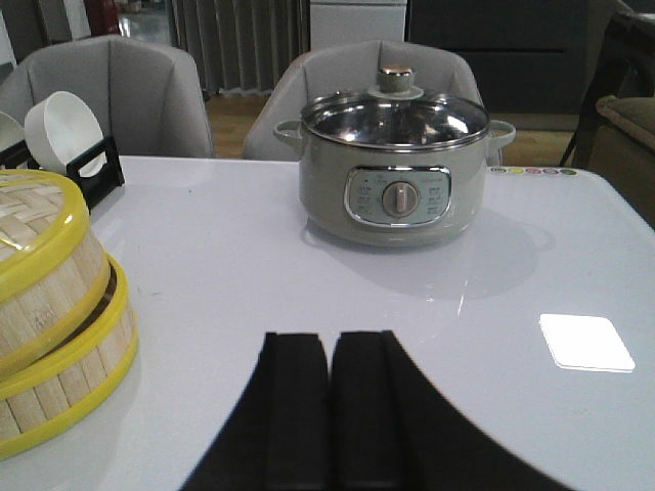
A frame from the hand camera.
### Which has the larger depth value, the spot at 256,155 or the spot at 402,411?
the spot at 256,155

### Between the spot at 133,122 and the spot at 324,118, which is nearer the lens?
the spot at 324,118

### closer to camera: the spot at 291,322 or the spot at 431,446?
the spot at 431,446

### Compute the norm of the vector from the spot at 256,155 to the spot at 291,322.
49.2 cm

